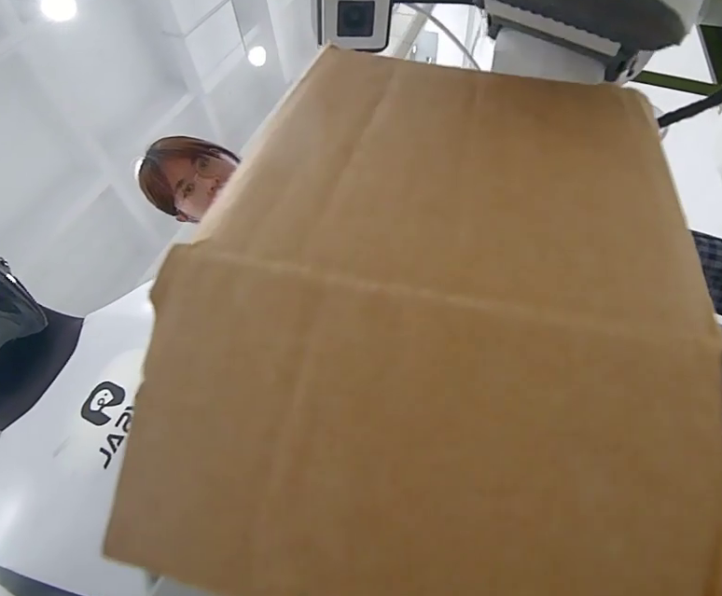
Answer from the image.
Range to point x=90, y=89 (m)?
I'd estimate 3.652 meters.
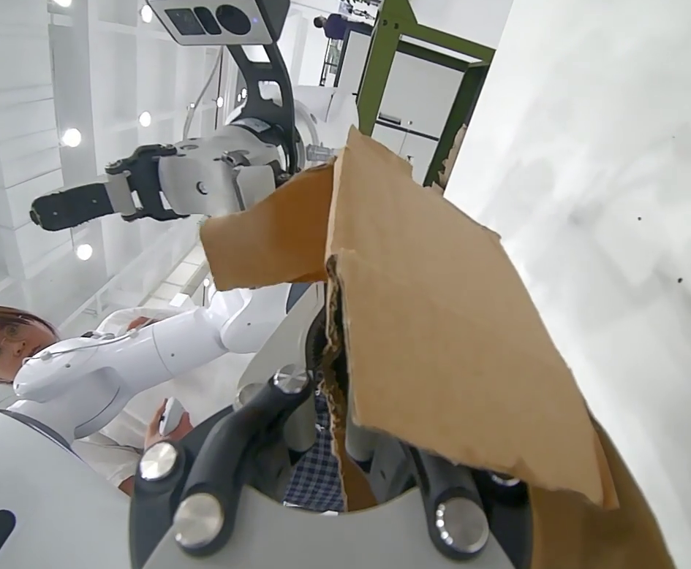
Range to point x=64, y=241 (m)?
I'd estimate 4.025 meters.
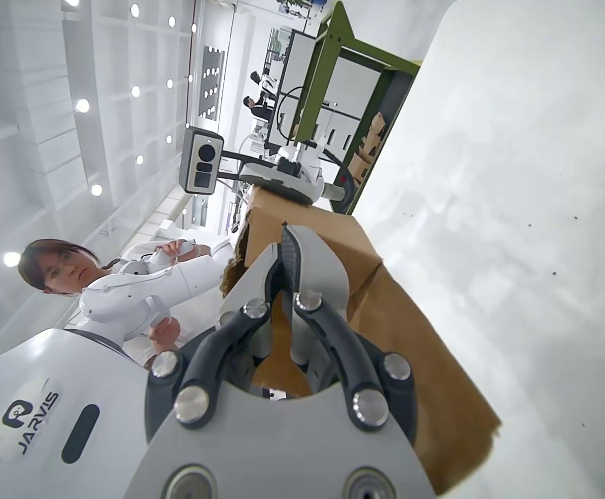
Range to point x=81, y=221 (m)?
I'd estimate 3.703 meters.
